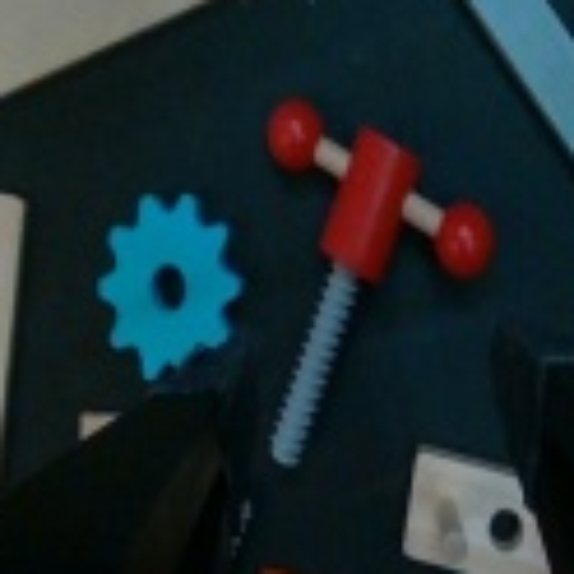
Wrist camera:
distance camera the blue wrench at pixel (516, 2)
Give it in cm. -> 24.4
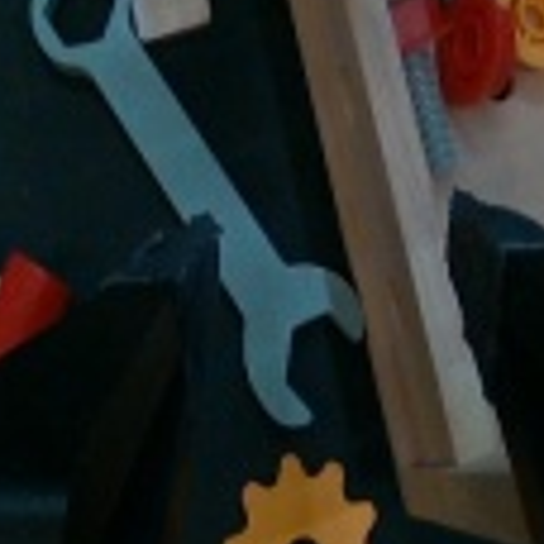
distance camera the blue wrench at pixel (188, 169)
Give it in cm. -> 26.5
